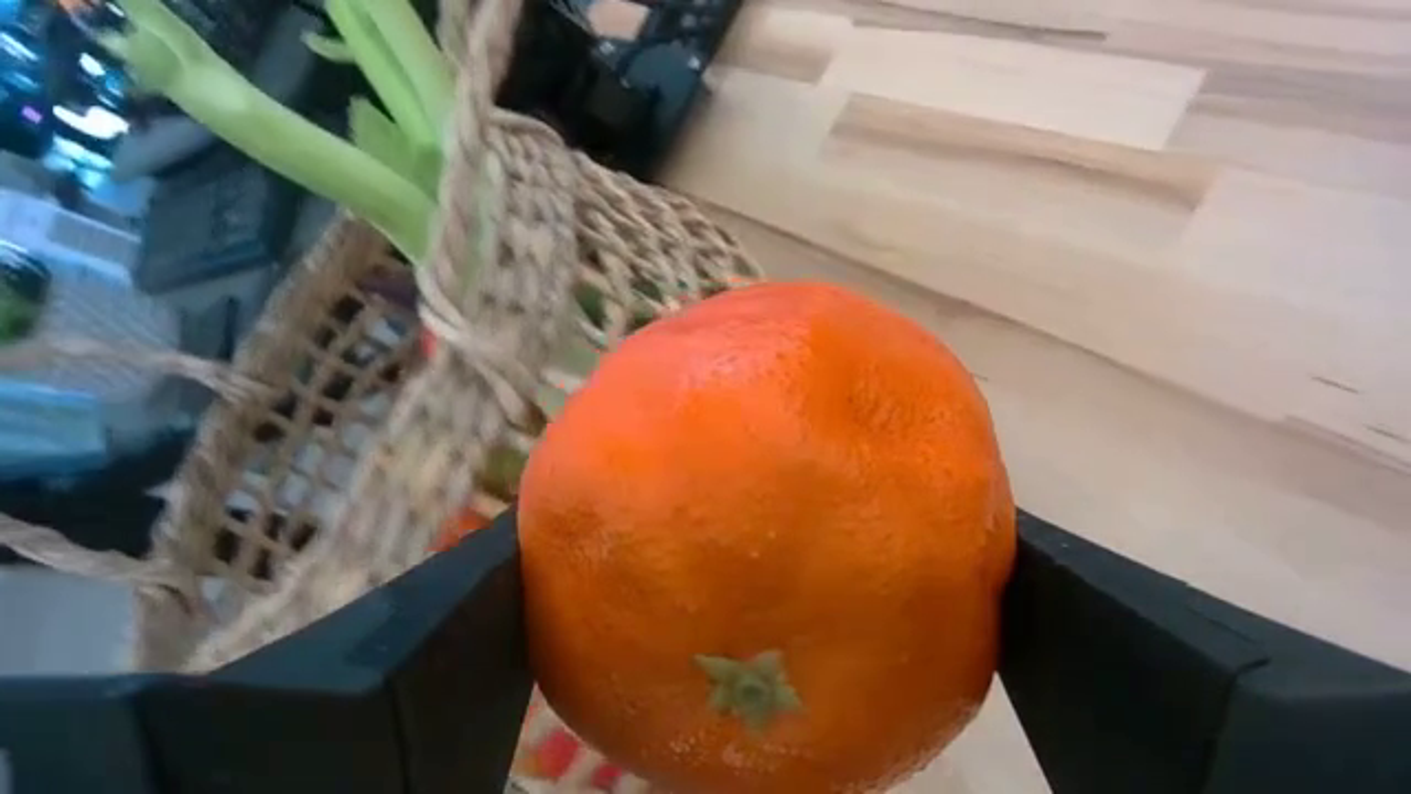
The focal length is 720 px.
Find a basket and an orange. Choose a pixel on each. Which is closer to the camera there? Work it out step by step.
Basket: pixel (320, 451), depth ~ 43.1 cm
Orange: pixel (766, 506), depth ~ 7.5 cm
Depths: 7.5 < 43.1
Answer: orange
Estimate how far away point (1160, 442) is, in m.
0.28
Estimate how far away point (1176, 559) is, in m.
0.27
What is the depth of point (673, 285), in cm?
26.3
